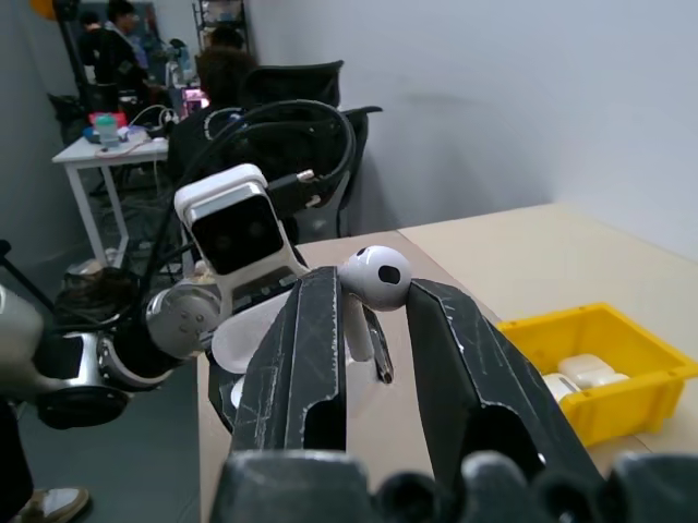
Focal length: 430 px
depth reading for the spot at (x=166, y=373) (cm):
35.1
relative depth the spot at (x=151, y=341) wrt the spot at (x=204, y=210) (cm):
11.7
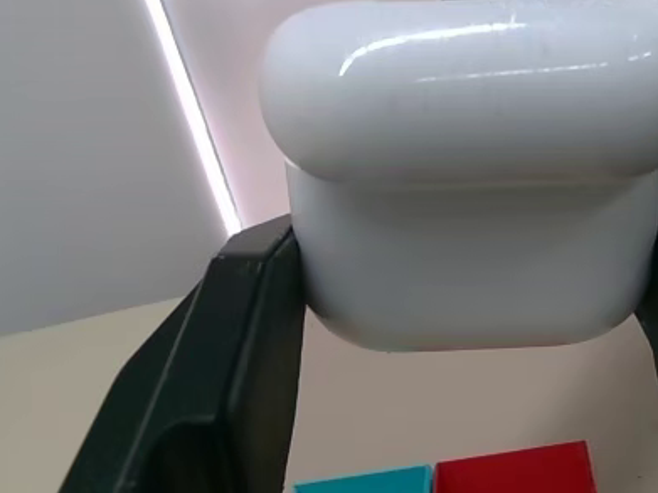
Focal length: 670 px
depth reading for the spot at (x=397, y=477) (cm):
32.5
